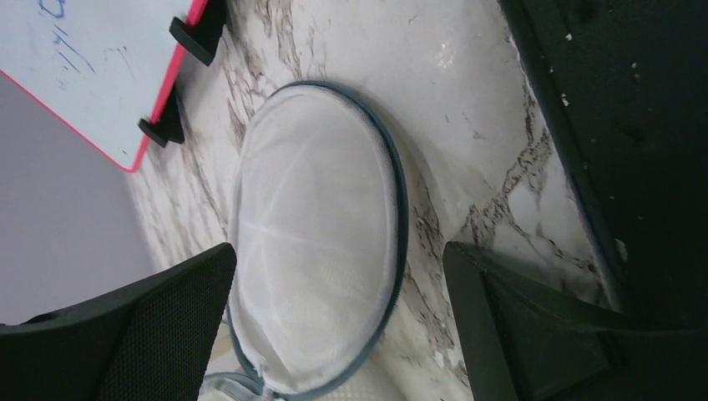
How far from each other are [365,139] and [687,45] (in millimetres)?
103

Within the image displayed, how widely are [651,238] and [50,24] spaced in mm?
419

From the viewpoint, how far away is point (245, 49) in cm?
23.9

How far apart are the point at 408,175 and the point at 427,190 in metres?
0.012

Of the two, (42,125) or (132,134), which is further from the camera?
(42,125)

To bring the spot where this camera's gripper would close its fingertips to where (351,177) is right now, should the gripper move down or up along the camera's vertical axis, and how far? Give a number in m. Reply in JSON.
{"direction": "up", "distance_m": 0.030}

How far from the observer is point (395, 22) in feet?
0.483

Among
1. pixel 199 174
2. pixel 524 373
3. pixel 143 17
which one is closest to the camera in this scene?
pixel 524 373

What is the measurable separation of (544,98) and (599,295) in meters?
0.065

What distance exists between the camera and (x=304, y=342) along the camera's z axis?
16.7cm

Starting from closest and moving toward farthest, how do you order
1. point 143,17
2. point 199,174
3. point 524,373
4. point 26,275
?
point 524,373, point 143,17, point 199,174, point 26,275

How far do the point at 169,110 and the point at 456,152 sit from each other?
30.8 centimetres

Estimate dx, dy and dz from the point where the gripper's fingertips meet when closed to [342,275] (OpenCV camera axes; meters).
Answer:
(0.001, 0.011, 0.004)

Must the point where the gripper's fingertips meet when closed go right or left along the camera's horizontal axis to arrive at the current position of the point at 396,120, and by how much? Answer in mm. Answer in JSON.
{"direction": "right", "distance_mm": 25}

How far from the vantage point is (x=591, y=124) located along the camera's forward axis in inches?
4.13

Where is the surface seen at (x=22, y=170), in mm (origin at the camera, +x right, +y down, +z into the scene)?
(-567, -58, 607)

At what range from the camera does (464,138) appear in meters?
0.137

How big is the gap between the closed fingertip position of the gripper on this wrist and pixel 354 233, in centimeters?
0.9

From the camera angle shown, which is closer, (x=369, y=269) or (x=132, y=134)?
(x=369, y=269)

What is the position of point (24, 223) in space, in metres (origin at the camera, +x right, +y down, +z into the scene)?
(-0.551, 0.030, 0.592)

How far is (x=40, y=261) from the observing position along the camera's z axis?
23.33 inches

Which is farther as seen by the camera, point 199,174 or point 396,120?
point 199,174

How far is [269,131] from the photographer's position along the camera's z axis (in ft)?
0.674

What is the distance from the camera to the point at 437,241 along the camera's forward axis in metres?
0.158

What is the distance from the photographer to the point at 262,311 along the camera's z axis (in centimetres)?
18.6

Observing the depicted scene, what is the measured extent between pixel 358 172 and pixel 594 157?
0.085 meters

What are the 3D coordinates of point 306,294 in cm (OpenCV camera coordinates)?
(-2.3, 4.1, 16.6)
